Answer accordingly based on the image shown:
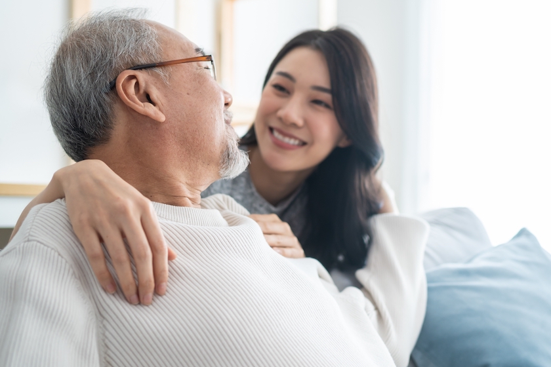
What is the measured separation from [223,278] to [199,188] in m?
0.29

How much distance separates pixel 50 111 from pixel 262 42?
281 centimetres

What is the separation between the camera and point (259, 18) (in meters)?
3.71

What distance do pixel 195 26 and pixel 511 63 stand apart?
5.82 ft

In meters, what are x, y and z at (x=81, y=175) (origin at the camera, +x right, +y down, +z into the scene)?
(-0.26, -0.01, 0.81)

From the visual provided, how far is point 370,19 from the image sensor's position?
391 centimetres

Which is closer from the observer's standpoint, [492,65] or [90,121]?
[90,121]

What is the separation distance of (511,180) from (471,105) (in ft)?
1.63

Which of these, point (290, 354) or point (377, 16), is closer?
point (290, 354)

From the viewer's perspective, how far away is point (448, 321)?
1.25 metres

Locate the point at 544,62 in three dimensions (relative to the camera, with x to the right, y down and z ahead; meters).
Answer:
(1.47, -0.66, 3.12)

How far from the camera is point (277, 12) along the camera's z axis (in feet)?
12.6

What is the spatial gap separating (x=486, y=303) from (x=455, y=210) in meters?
0.55

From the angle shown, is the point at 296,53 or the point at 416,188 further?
the point at 416,188

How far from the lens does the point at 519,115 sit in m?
3.19

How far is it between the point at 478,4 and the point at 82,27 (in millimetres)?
2859

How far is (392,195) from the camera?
184cm

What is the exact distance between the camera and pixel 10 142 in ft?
8.44

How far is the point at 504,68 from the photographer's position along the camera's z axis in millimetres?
3245

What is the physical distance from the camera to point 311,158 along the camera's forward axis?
65.6 inches

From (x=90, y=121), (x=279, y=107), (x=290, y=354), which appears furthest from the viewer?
(x=279, y=107)

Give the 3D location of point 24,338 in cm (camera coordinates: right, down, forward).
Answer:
(-26, 16, 64)

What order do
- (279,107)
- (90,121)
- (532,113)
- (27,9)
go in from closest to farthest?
(90,121) < (279,107) < (27,9) < (532,113)
